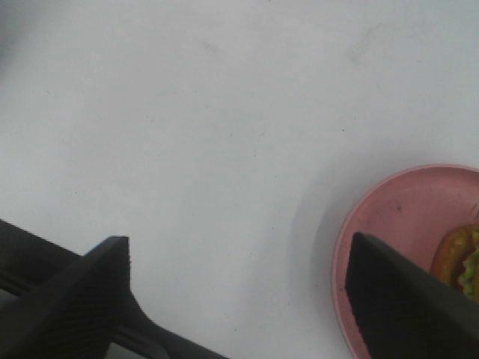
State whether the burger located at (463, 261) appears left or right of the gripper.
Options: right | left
right

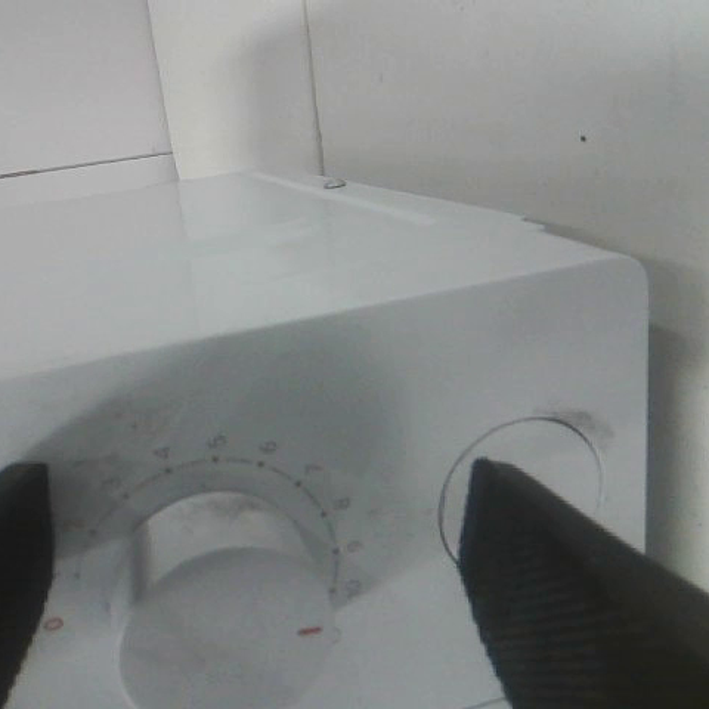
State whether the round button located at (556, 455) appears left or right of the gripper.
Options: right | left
right

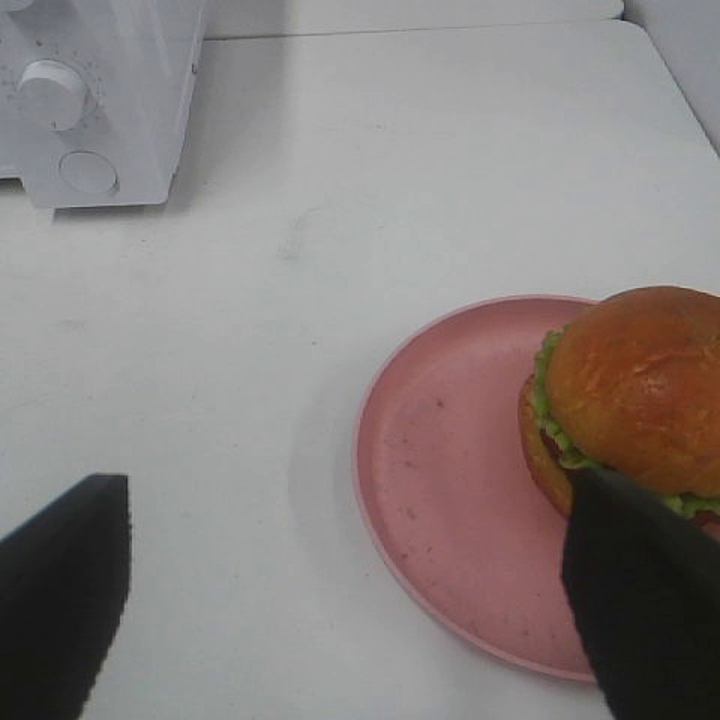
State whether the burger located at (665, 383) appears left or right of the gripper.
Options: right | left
right

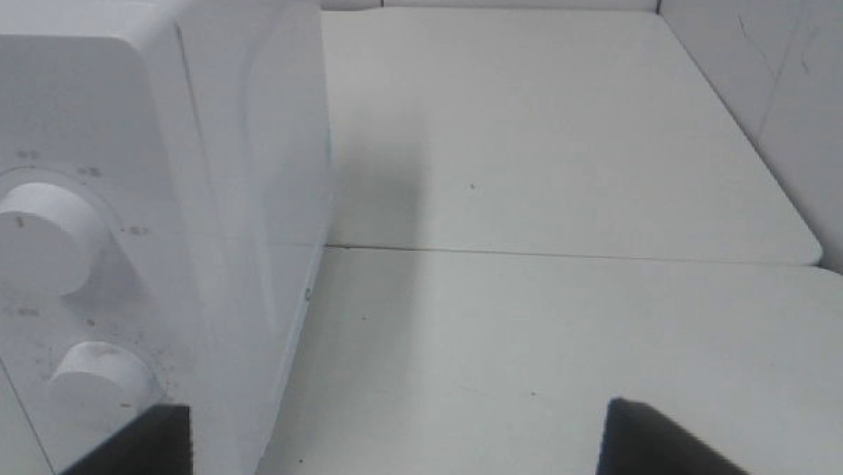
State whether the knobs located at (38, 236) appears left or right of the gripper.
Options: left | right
left

